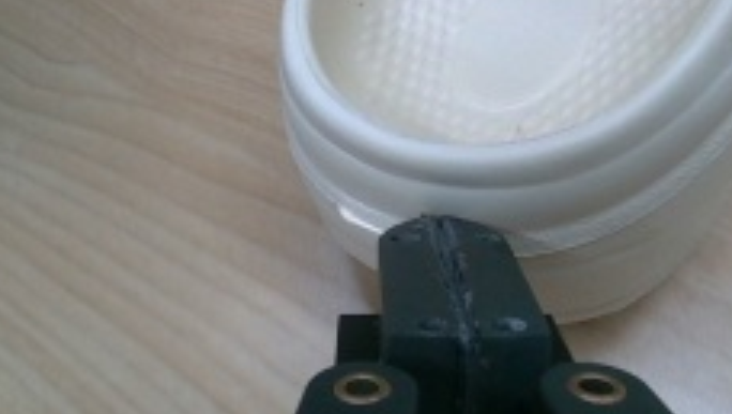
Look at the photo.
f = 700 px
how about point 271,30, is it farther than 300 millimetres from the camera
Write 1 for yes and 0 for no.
0
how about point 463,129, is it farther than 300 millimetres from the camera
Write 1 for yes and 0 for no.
0
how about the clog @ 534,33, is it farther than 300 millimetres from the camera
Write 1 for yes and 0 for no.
0
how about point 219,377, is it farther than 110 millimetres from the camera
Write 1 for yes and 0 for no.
1
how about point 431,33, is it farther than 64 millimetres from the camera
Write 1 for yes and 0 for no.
1
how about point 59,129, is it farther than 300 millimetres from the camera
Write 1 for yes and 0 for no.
0
